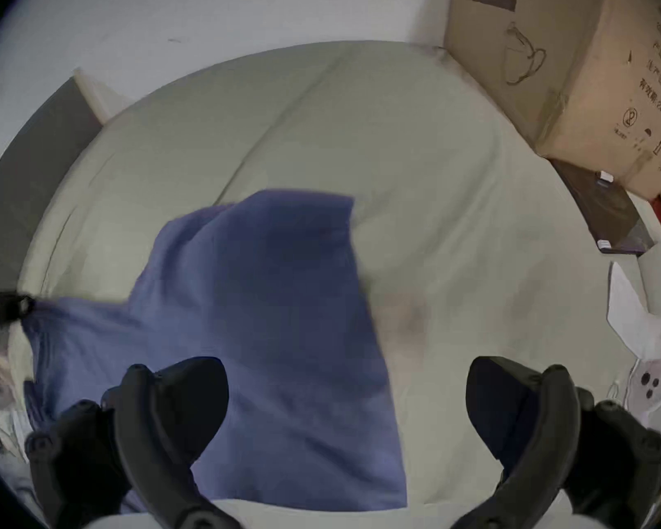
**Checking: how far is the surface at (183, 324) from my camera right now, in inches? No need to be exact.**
about 7 in

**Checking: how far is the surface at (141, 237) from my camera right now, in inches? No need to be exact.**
about 9 in

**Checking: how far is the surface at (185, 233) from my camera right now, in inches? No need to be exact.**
about 8 in

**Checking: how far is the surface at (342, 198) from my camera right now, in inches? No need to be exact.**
about 8 in

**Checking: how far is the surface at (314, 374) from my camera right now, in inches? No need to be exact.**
about 6 in

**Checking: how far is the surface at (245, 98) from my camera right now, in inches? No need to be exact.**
about 14 in

